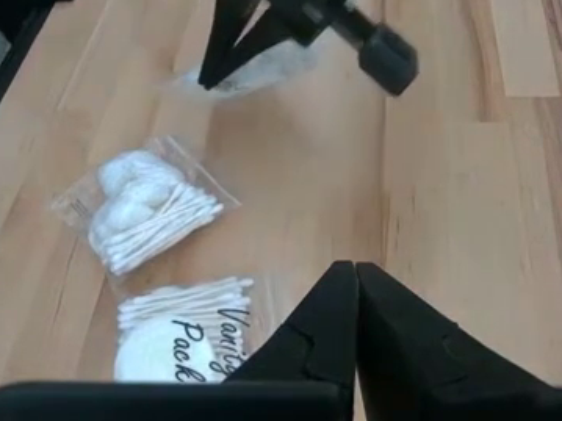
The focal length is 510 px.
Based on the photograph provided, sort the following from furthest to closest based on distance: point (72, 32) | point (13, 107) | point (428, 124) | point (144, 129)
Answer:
point (72, 32) → point (13, 107) → point (144, 129) → point (428, 124)

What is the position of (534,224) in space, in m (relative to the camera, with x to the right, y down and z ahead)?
(0.167, 0.009, 0.322)

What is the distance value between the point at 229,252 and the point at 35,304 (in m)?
0.13

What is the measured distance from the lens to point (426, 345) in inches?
2.68

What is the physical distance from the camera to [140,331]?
30.1 cm

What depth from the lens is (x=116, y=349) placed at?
0.32 meters

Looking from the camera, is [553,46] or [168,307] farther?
[553,46]

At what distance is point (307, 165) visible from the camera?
0.37 meters

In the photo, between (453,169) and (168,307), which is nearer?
(168,307)

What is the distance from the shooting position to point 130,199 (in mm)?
343

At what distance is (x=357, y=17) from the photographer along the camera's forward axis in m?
0.27

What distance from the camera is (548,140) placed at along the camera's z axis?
1.159ft

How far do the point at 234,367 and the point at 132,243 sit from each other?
4.18 inches

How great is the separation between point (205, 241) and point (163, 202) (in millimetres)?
38

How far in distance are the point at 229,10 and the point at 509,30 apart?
265 millimetres

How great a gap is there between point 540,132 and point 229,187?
231mm

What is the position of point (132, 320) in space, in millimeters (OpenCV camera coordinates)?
(-87, 65, 309)

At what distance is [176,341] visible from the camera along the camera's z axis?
293 mm

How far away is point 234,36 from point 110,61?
0.21m

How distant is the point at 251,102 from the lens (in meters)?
0.41

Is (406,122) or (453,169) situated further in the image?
(406,122)

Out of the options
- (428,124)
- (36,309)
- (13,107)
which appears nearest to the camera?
(36,309)

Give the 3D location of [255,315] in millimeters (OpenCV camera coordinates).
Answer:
(-15, 64, 315)
